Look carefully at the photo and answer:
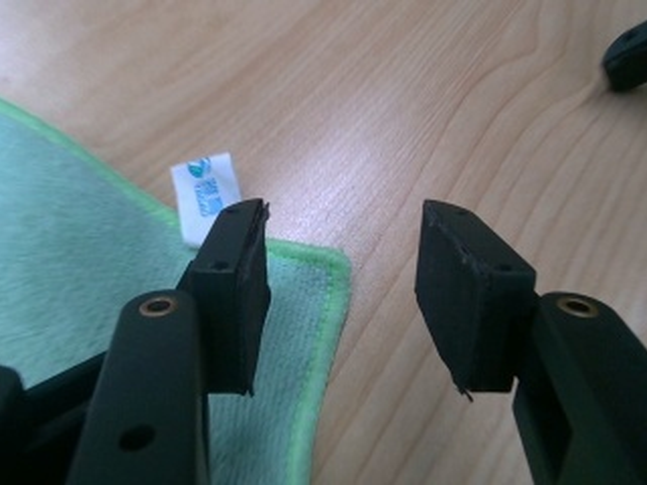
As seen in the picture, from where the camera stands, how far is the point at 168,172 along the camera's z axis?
151mm

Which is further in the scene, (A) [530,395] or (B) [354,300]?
(B) [354,300]

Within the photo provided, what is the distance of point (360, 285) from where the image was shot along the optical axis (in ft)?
0.454

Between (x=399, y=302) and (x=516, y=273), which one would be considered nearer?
(x=516, y=273)

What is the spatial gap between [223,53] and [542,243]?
5.40 inches

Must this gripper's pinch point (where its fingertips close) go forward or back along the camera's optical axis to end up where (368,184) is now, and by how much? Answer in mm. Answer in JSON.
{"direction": "forward", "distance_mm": 40}

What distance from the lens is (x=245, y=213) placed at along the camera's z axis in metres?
0.100

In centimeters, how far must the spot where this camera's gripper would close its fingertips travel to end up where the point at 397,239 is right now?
3.7

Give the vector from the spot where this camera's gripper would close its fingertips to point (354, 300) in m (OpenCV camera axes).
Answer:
(0.002, 0.016, 0.025)

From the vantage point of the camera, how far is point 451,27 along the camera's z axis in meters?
0.182

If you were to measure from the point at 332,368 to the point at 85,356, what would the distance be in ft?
0.236

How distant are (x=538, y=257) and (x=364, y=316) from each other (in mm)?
61

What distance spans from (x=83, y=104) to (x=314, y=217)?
0.097 meters

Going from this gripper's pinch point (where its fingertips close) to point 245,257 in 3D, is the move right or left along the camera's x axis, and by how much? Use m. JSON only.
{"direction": "left", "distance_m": 0.023}

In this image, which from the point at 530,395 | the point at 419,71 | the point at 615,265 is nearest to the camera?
the point at 530,395

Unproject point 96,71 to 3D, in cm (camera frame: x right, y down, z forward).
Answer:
(-8.7, -6.6, 16.6)

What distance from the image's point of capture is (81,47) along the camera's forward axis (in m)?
0.170

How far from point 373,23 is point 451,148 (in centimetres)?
6.6

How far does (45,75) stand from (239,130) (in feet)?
0.261

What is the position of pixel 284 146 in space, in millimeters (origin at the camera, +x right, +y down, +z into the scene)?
(-14, -34, 156)

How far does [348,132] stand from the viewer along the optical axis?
160mm

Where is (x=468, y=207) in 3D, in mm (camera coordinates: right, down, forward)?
(49, -12, 151)

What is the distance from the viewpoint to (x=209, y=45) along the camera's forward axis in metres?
0.173

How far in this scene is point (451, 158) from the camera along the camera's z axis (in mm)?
157

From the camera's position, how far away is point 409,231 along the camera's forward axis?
0.146m

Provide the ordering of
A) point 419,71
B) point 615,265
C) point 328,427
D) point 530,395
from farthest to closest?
point 419,71 → point 615,265 → point 328,427 → point 530,395

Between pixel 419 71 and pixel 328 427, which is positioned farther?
pixel 419 71
